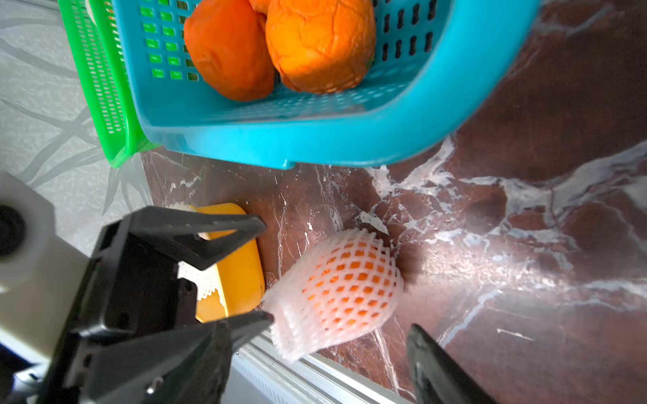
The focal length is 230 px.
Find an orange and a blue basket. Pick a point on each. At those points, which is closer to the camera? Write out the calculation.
Orange: pixel (320, 34), depth ≈ 11.5 cm
Blue basket: pixel (448, 44), depth ≈ 4.4 cm
Compare the depths: 4.4 < 11.5
Answer: blue basket
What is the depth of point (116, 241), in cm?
14.4
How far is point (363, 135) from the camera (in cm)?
6.1
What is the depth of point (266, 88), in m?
0.20
